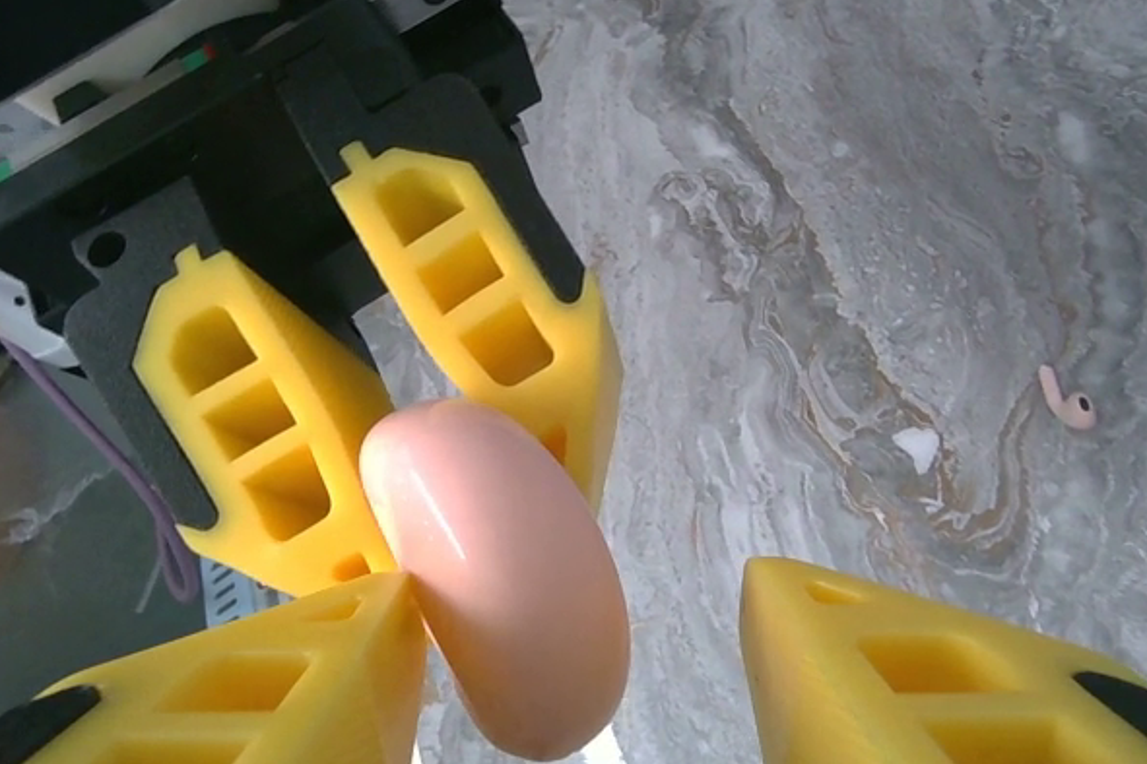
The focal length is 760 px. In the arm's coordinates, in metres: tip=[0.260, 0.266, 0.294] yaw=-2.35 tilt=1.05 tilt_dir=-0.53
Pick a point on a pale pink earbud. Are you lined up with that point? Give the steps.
Pale pink earbud: at (1074, 408)
Spot straight below the gripper: (583, 597)
Offset right in the image ~ 0.113 m
Offset up in the image ~ 0.110 m
Image right, in the arm's axes = (cos(yaw), sin(yaw)) = (cos(-2.35), sin(-2.35)) = (-0.703, -0.711)
Image up, in the arm's axes = (-sin(yaw), cos(yaw)) = (0.711, -0.703)
Move = offset right * image right + offset up * image up = 0.113 * (-0.703, -0.711) + 0.110 * (0.711, -0.703) = (-0.001, -0.158) m
New position = tip + move = (0.260, 0.266) + (-0.001, -0.158) = (0.259, 0.108) m
Length of the move = sqrt((-0.001)**2 + (-0.158)**2) = 0.158 m
Lined up (within 0.02 m)? 0.158 >= 0.02, so no
